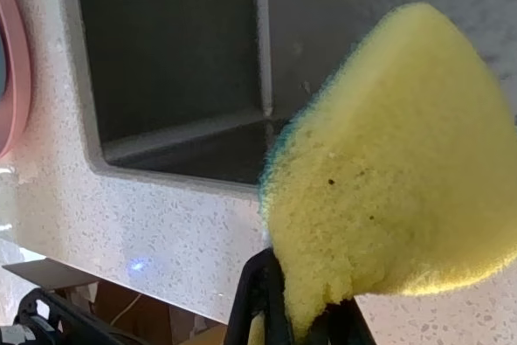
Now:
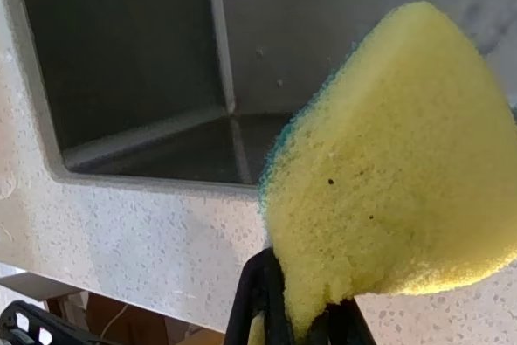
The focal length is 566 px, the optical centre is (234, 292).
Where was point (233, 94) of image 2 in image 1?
[270, 99]
